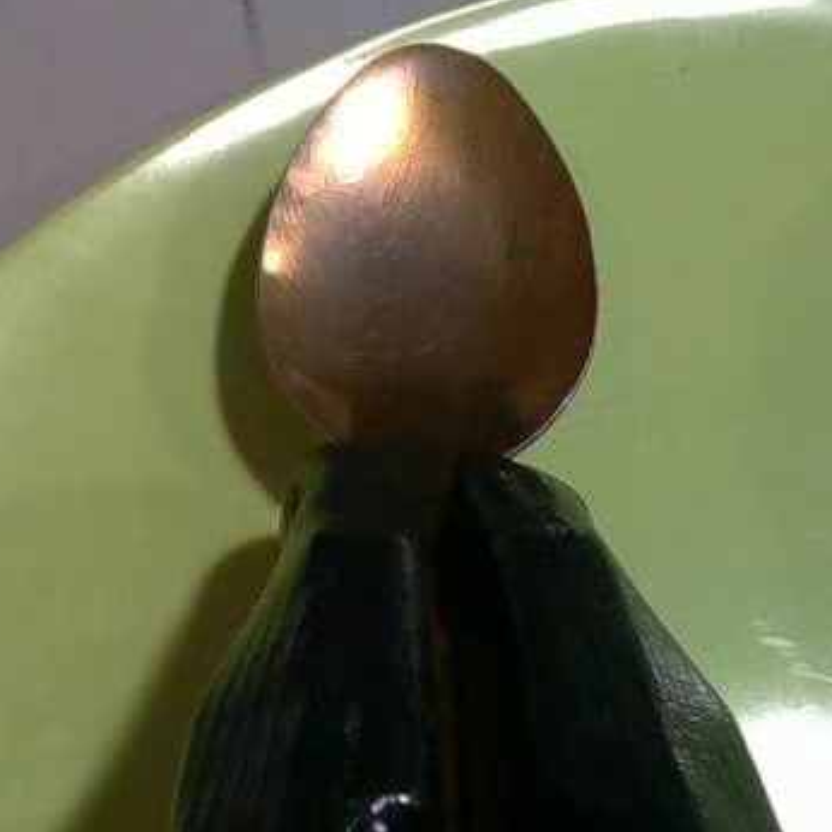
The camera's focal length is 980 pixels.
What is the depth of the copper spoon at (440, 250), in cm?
11.7
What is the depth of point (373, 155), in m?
0.12
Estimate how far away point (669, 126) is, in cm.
14.2
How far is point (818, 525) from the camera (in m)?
0.12
